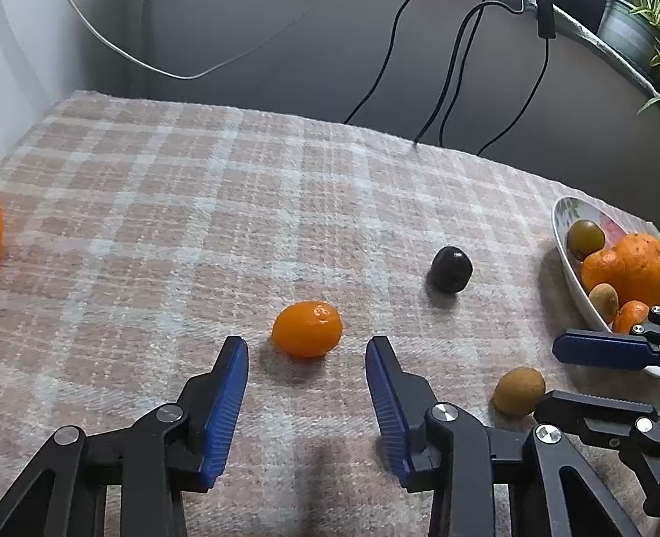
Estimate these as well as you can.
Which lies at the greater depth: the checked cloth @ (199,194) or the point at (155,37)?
the point at (155,37)
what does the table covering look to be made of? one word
Fabric
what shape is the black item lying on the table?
Oval, like an olive
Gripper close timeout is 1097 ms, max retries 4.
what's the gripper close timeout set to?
1097 ms
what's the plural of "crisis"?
The plural of "crisis" is "crises".
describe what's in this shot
Black robot grippers with blue finger pads reach over a plaid-covered table with a small orange fruit, a black oval item, a brown round item and a bowl of fruit at the right.
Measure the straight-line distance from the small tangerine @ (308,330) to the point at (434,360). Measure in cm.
roughly 6.9 centimeters
